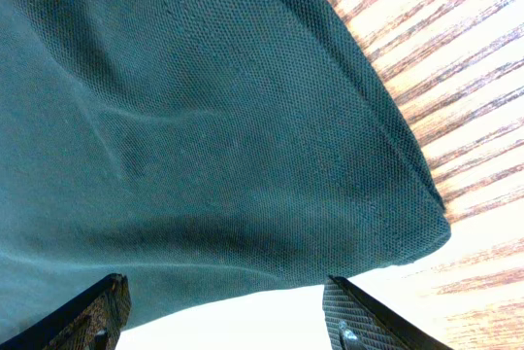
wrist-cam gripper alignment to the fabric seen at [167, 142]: Left 0.9 in; up 1.2 in
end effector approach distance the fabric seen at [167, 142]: 1.8 in
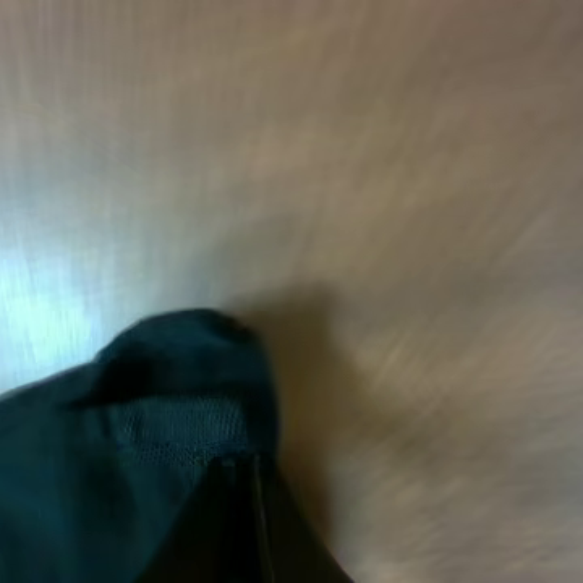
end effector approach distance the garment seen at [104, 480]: 1.1 in
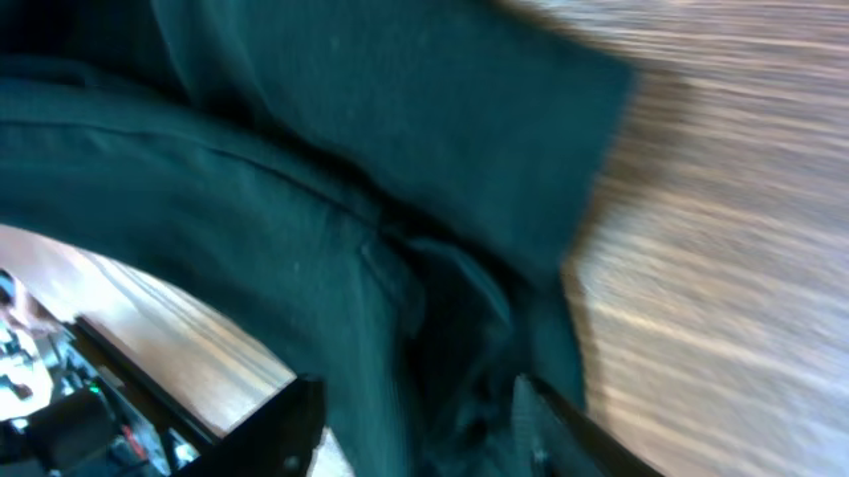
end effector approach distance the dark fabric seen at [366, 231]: 2.4 in
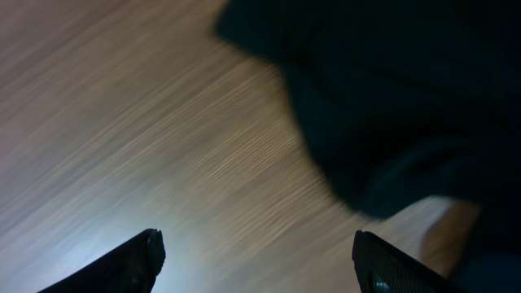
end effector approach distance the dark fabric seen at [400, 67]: 5.9 in
